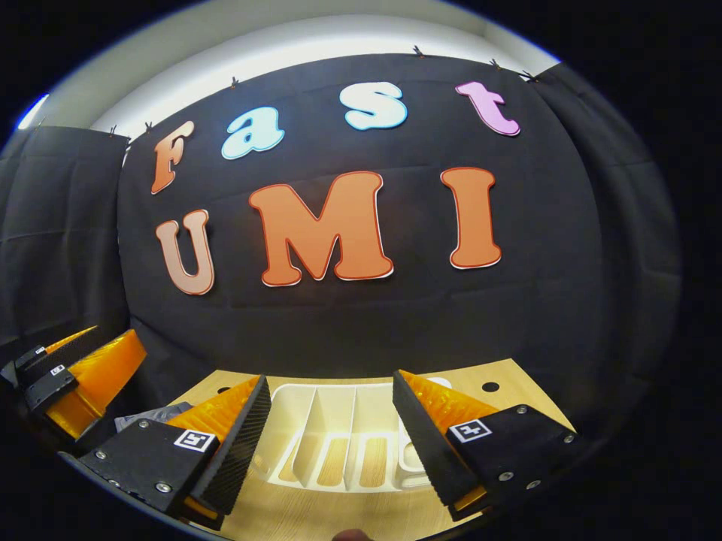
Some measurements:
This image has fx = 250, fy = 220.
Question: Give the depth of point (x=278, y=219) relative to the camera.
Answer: 581 mm

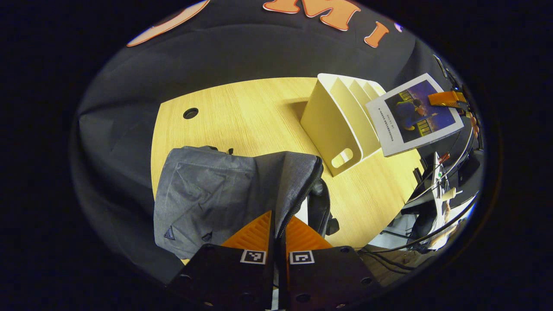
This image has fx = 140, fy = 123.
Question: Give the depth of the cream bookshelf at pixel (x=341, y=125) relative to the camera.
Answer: 277 mm

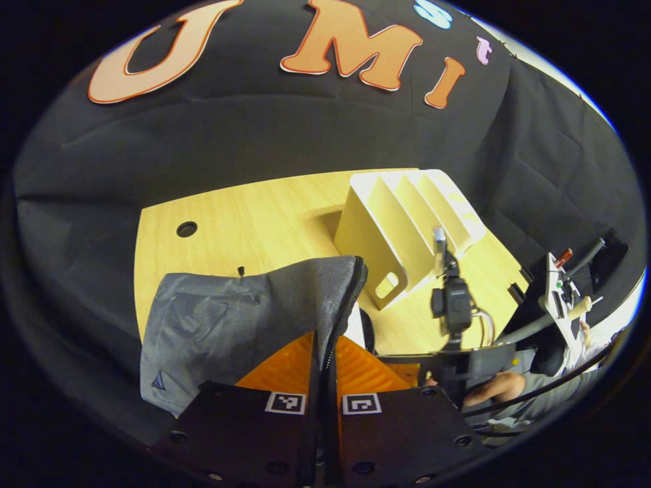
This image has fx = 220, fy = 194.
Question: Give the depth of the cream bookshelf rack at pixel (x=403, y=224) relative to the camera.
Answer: 424 mm

